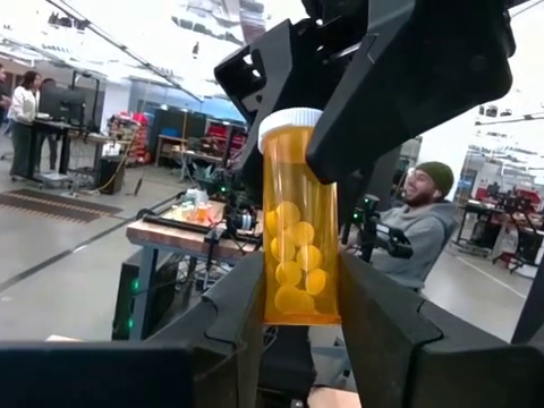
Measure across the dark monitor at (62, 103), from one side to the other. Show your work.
Physical span ≈ 45.0 cm
Opposite edges: (59, 120), (66, 89)
Apparent span = √((66 − 59)² + (120 − 89)²) = 32 px
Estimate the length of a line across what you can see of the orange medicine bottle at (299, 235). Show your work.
Physical span ≈ 6.1 cm
Opposite edges: (295, 108), (302, 324)
Apparent span = √((302 − 295)² + (324 − 108)²) = 216 px
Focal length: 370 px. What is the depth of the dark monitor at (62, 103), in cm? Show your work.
Depth = focal length × physical span ÷ apparent span = 370 × 45.0 ÷ 32 = 520.3 cm
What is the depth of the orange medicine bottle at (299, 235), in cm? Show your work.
Depth = focal length × physical span ÷ apparent span = 370 × 6.1 ÷ 216 = 10.4 cm
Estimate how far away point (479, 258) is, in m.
5.299
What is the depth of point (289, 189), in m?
0.104
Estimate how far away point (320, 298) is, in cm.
9.5
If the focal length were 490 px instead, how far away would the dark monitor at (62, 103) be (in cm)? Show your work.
Depth = focal length × physical span ÷ apparent span = 490 × 45.0 ÷ 32 = 689.1 cm
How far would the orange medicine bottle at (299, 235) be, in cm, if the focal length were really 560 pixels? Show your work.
Depth = focal length × physical span ÷ apparent span = 560 × 6.1 ÷ 216 = 15.8 cm
